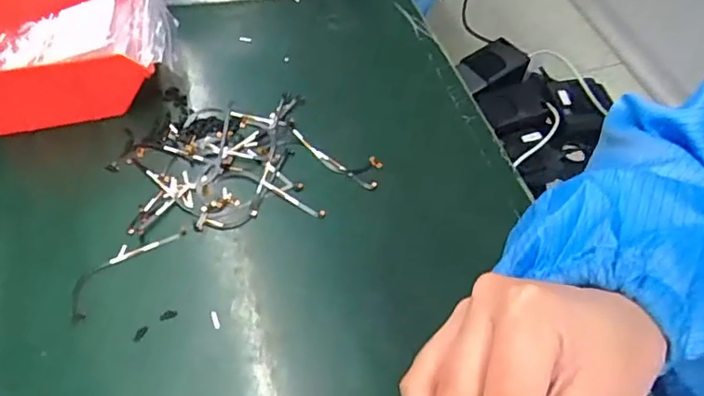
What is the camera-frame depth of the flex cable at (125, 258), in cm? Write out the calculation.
Edge pixels: (71, 323), (185, 228)
Physical span across the view: about 9.4 cm
Apparent span = sqrt((185 - 71)^2 + (323 - 228)^2) = 148 px
Focal length: about 540 px
Depth = focal length * physical span / apparent span = 540 * 9.4 / 148 = 34.3 cm
